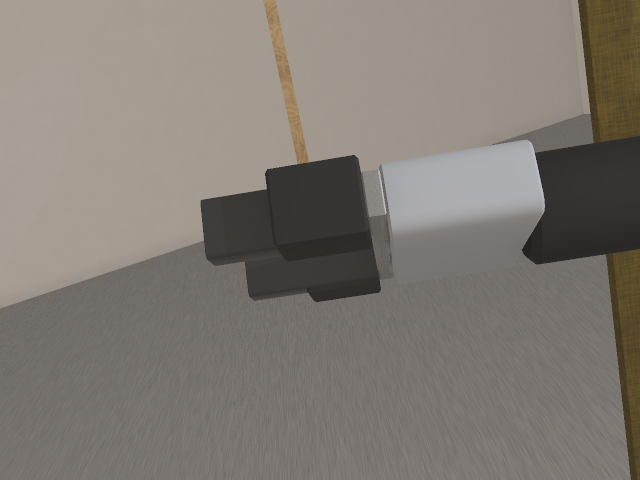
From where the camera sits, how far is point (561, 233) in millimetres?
274

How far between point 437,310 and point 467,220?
1.851 meters

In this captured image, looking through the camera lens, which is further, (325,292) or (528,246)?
(325,292)

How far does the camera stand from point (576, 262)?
2.206 meters

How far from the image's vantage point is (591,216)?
271mm

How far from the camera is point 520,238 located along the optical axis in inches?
10.94

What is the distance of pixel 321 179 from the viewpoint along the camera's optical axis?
24.7 centimetres

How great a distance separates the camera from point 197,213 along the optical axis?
3.305 meters

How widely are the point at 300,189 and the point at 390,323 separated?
182.8 cm

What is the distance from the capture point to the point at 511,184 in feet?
0.815

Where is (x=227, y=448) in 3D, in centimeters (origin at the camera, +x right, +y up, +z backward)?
(-18.5, -41.8, -159.3)

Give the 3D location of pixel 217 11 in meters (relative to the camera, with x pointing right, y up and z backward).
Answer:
(-0.417, 0.930, -3.239)

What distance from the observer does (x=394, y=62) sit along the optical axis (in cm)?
371.7

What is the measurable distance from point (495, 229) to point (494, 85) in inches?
155.83

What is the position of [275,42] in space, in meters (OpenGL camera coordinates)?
(-0.127, 0.565, -2.278)

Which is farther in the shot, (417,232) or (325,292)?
(325,292)

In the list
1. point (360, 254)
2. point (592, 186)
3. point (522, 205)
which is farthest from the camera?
point (360, 254)

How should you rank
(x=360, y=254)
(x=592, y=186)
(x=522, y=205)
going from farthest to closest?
(x=360, y=254) > (x=592, y=186) > (x=522, y=205)

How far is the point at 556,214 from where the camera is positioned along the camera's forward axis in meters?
0.271

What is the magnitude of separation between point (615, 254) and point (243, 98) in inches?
105.27

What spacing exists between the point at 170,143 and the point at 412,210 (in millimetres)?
3047

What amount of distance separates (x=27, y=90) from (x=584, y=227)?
2.924m
